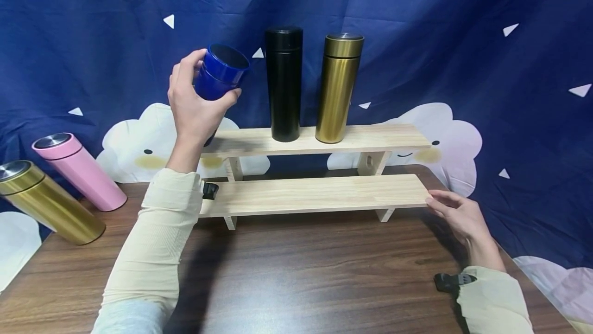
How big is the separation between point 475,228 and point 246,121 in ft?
1.751

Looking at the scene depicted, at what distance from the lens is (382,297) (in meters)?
0.409

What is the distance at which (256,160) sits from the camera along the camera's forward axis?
0.630m

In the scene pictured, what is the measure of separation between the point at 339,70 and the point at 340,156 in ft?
1.039

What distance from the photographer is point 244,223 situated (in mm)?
539

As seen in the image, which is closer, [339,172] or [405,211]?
[405,211]

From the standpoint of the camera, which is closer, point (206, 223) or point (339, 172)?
point (206, 223)

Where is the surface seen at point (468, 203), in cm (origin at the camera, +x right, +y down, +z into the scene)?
(35.0, 8.1, 43.6)

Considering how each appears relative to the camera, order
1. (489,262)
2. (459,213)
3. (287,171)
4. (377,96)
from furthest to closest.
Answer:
(287,171) > (377,96) > (459,213) > (489,262)

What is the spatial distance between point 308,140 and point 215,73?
0.805 ft

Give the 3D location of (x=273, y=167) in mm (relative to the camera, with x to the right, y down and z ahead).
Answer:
(-50, 2, 650)

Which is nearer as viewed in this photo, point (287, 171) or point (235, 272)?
point (235, 272)

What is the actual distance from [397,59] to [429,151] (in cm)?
37.6

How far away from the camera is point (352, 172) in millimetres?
709

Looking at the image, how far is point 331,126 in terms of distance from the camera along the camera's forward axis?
0.479m

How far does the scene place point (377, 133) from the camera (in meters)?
0.519

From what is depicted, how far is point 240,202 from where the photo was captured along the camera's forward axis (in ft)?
1.613

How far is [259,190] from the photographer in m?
0.516

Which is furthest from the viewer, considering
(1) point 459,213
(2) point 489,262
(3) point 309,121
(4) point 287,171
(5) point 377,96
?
(4) point 287,171

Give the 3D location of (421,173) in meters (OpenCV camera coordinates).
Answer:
(0.401, 0.023, 0.680)

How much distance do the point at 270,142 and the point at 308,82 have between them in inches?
6.51

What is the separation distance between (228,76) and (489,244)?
0.522 metres

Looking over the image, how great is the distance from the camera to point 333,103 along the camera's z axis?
1.441 feet
